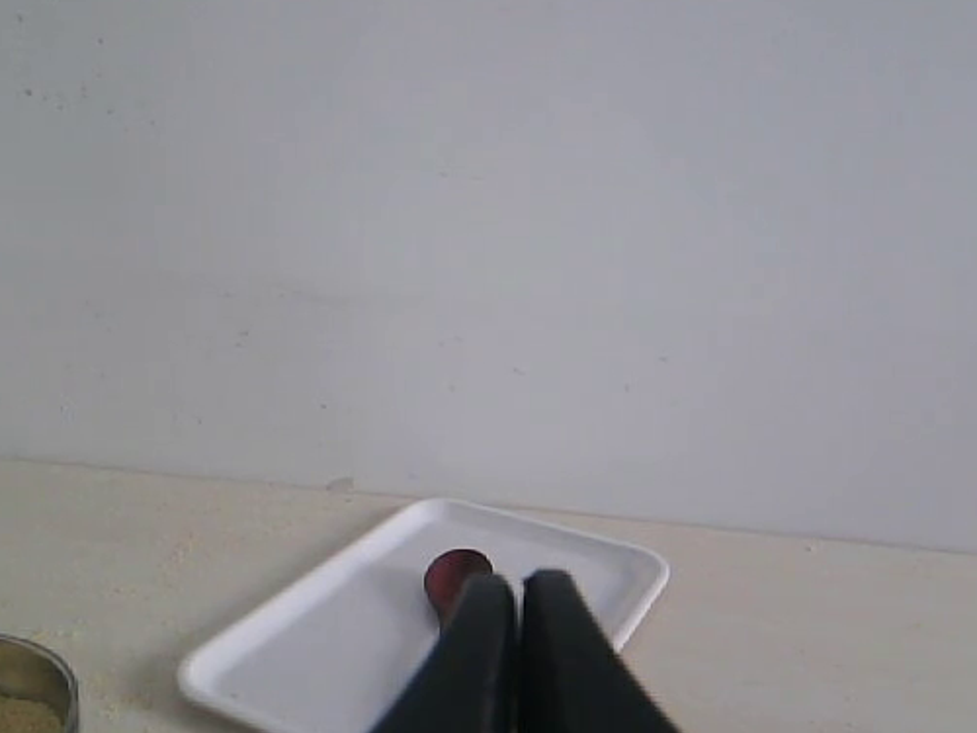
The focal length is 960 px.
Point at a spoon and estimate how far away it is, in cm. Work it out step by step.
Pixel: (454, 565)
Opposite edges: (430, 601), (476, 551)
Size in the image = sqrt((476 - 430)**2 + (601 - 551)**2) = 68 px
Actual size ~ 4.4 cm
Distance from the camera = focal length * actual size / size in the image = 960 * 4.4 / 68 = 62.1 cm
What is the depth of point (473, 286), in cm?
66.5
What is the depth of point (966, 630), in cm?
58.7
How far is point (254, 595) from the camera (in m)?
0.588
